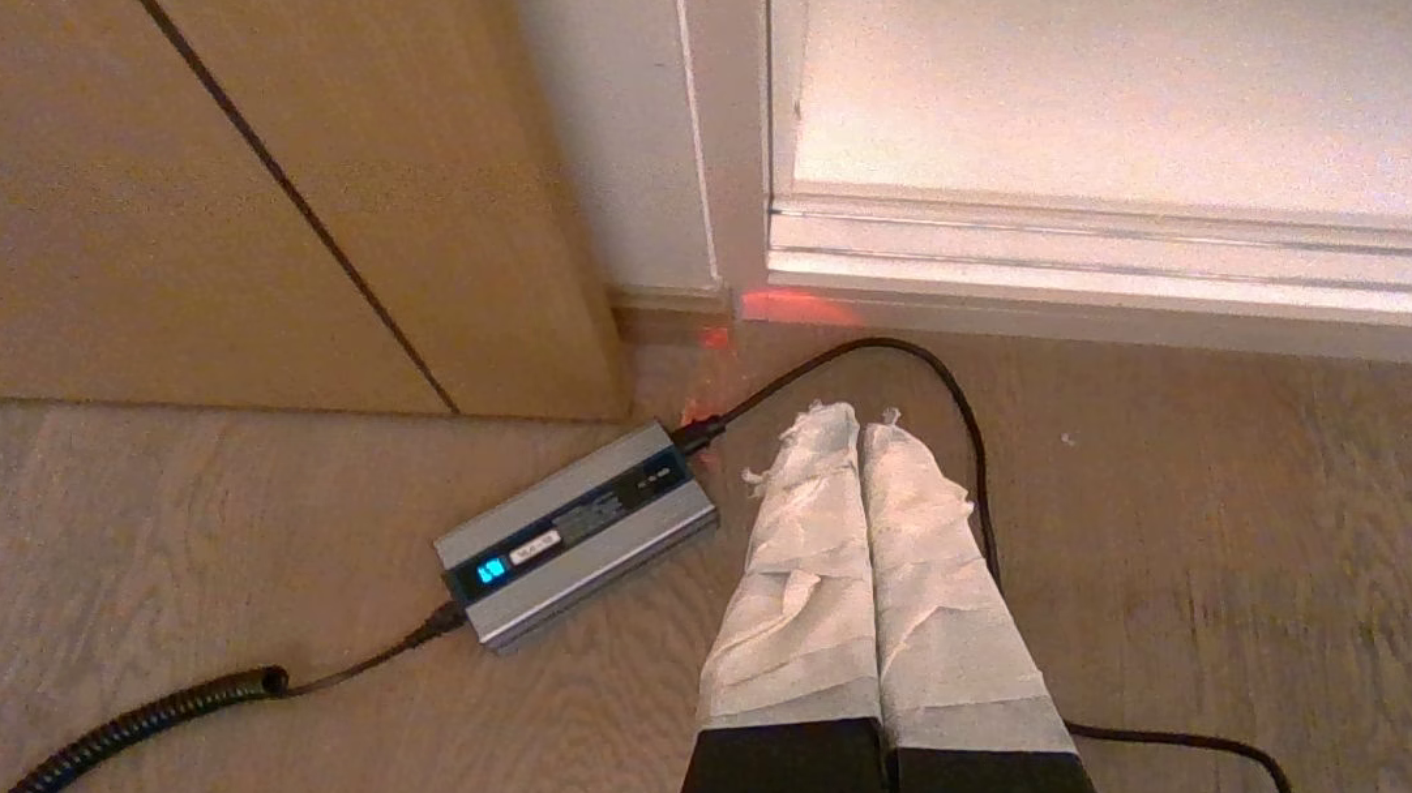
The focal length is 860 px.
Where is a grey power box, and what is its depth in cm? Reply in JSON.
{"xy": [544, 547], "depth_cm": 69.9}
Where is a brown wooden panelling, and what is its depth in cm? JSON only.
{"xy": [383, 88], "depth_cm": 43.7}
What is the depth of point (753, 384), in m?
0.819
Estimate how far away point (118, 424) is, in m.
0.813
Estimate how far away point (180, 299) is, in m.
0.627
